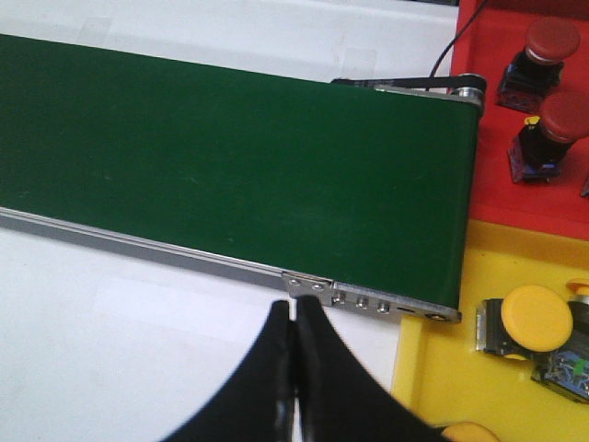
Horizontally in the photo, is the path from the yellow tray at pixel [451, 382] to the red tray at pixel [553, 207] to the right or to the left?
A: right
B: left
A
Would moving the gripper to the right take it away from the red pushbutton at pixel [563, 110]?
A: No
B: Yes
A
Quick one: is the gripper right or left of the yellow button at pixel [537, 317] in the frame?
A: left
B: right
A
